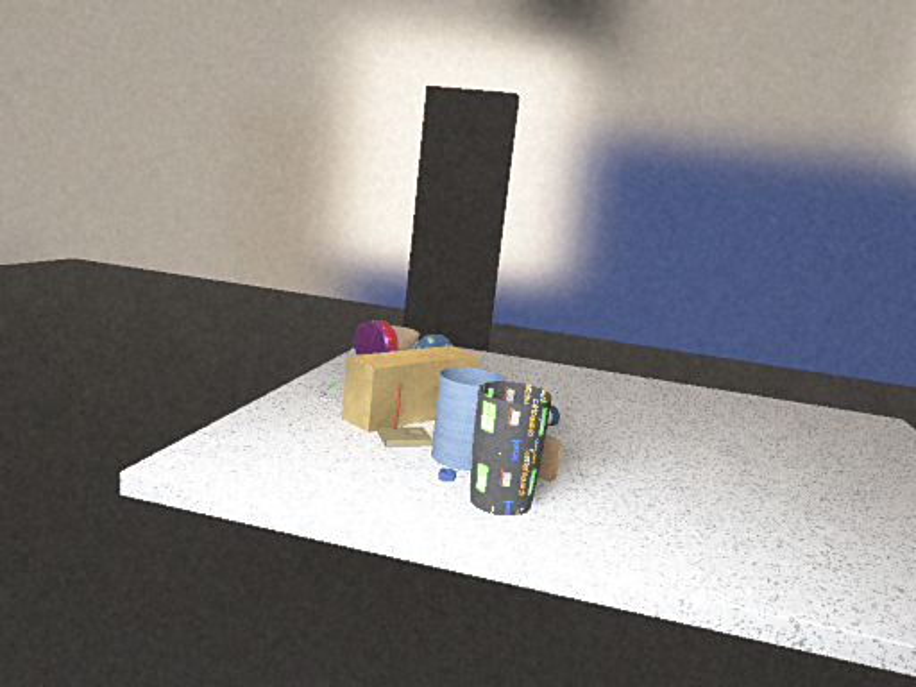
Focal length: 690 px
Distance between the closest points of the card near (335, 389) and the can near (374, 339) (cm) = 12.4
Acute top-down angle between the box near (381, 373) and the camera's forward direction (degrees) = 45
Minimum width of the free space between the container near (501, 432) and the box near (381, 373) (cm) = 20.3
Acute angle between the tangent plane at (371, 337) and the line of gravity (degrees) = 1
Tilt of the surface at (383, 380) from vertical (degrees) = 0
